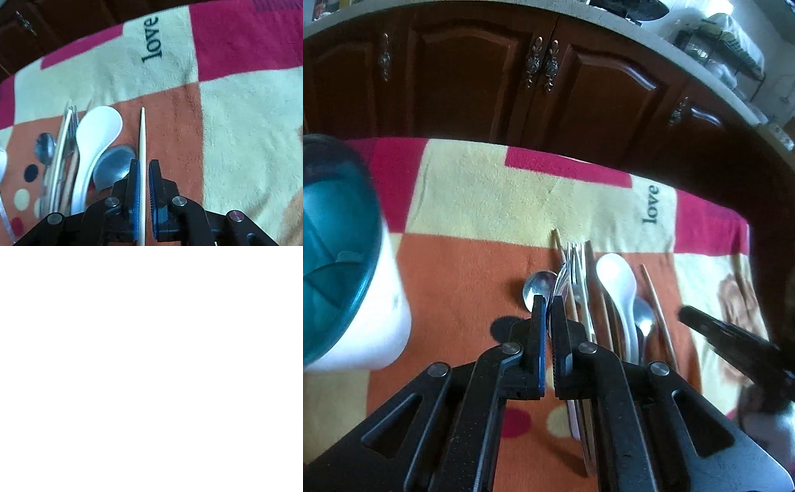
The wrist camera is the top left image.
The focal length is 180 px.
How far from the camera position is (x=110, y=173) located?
0.158 m

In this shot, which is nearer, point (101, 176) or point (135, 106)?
point (101, 176)

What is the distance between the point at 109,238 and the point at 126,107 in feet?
0.501

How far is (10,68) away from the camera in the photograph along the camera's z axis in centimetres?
76.2

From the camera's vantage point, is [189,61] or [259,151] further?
[189,61]

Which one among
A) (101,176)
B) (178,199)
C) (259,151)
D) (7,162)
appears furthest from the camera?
(7,162)

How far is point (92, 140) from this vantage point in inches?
7.20

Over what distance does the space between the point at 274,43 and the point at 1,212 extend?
41.2 centimetres

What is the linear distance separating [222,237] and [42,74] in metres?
0.313

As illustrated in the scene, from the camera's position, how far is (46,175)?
193 mm

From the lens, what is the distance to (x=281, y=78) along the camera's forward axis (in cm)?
14.7

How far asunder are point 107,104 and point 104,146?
0.059 meters

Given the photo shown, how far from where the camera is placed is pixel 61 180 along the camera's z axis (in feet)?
0.573

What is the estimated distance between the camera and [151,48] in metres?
0.196

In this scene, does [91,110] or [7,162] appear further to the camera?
[7,162]

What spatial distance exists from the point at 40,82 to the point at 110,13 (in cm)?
43.1

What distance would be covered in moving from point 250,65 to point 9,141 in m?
0.394

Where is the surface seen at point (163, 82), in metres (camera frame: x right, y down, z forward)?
(0.013, -0.044, 0.192)

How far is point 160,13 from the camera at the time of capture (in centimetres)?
19.1

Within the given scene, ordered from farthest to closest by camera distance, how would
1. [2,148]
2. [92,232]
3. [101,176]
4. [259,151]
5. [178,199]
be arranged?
1. [2,148]
2. [101,176]
3. [259,151]
4. [178,199]
5. [92,232]

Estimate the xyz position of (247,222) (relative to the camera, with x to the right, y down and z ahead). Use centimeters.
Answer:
(4.3, 4.4, 6.4)

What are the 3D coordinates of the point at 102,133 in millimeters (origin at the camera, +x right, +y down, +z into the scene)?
(-51, 11, 186)

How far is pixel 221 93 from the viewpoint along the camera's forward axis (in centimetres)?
16.7
